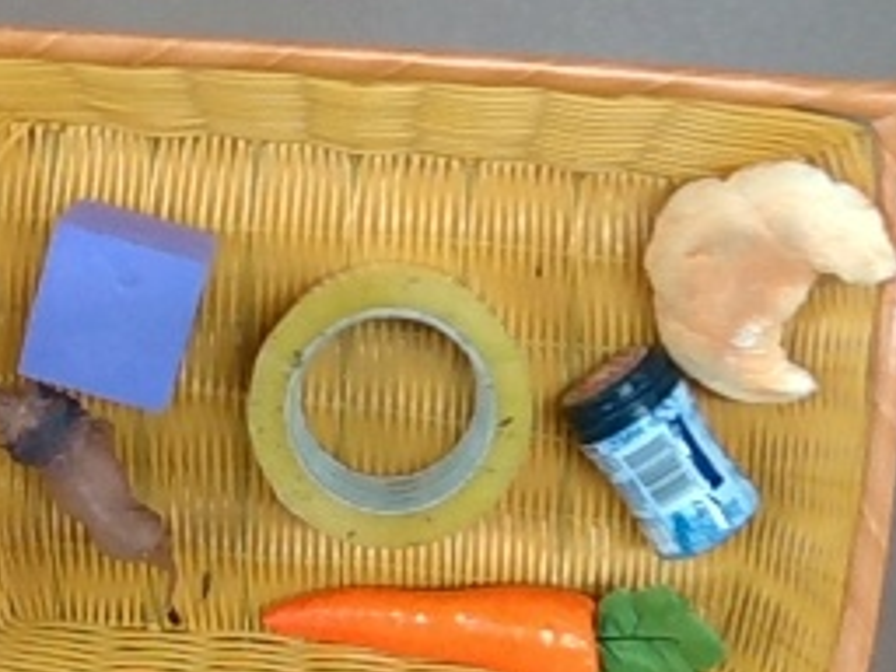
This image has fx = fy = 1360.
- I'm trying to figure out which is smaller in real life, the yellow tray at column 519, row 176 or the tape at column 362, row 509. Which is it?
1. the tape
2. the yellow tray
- 1
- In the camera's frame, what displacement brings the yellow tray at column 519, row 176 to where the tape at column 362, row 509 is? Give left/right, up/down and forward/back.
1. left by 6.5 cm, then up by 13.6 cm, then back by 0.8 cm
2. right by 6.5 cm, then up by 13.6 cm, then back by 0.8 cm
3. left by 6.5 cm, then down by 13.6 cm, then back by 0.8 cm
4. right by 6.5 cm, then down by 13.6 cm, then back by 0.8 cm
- 3
